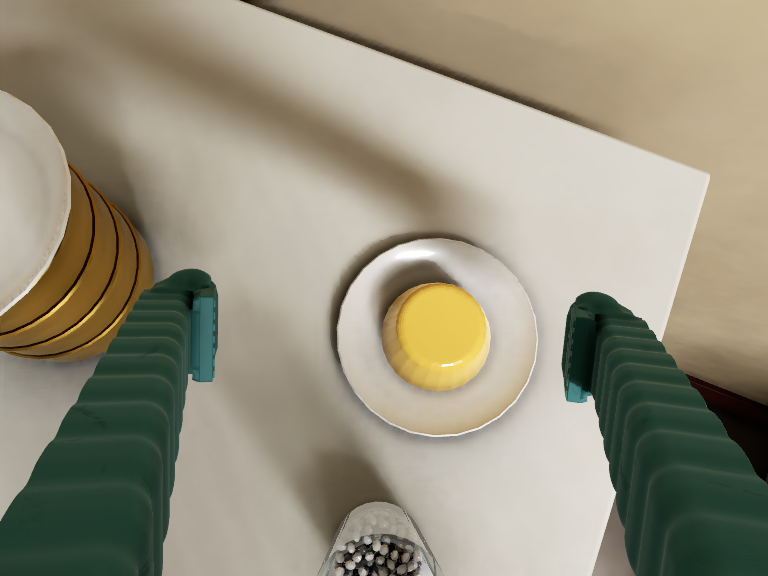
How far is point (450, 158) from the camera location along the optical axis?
0.453m

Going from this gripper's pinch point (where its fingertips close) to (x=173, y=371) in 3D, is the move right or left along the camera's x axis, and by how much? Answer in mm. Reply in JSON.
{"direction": "left", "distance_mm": 63}

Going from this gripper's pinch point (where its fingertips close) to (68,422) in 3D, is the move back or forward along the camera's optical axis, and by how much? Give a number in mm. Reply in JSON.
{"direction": "back", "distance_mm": 171}

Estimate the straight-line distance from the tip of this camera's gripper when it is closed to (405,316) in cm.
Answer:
7.9

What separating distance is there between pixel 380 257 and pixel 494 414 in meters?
0.127

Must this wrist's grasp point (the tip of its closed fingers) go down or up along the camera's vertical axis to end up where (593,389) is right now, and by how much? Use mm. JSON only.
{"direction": "down", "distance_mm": 22}

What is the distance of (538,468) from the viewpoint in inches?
15.75

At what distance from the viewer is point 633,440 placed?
0.155 metres

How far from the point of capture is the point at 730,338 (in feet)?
3.114

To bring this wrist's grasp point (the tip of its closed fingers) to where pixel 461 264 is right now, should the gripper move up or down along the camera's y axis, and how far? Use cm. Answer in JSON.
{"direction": "up", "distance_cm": 3.6}

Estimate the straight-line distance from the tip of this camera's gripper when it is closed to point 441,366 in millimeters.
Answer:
83

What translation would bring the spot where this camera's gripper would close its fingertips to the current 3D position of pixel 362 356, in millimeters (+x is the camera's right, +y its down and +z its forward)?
(-18, 25, 108)

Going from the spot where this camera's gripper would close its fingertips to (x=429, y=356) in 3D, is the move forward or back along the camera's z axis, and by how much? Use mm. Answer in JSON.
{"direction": "forward", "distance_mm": 72}

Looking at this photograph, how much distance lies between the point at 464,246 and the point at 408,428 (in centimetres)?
12.7

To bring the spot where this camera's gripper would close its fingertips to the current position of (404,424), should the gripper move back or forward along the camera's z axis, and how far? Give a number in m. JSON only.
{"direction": "forward", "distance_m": 0.090}

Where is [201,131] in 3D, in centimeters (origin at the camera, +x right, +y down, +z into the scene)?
(-13.4, -11.5, 45.6)

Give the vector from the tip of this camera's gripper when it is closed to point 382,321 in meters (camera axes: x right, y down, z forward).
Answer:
(-0.005, 0.003, 0.115)

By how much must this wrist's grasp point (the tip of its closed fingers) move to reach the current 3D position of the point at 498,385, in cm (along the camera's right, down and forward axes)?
(7.1, 4.4, 10.4)

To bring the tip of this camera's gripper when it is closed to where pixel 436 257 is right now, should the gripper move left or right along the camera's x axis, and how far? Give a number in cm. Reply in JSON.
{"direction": "right", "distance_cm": 3.2}

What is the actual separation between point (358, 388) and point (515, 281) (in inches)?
4.97
